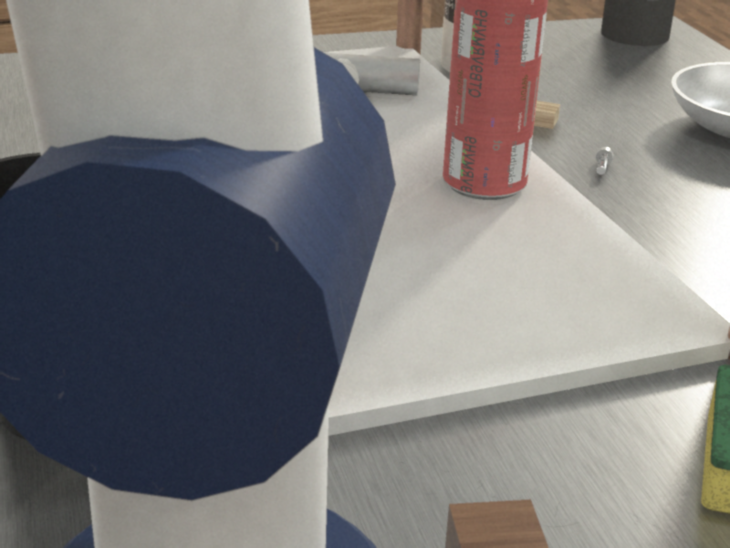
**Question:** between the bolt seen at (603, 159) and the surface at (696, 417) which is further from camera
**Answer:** the bolt seen at (603, 159)

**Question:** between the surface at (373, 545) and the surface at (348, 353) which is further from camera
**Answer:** the surface at (348, 353)

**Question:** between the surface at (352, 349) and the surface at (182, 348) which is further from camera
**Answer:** the surface at (352, 349)

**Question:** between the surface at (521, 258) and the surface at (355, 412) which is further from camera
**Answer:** the surface at (521, 258)

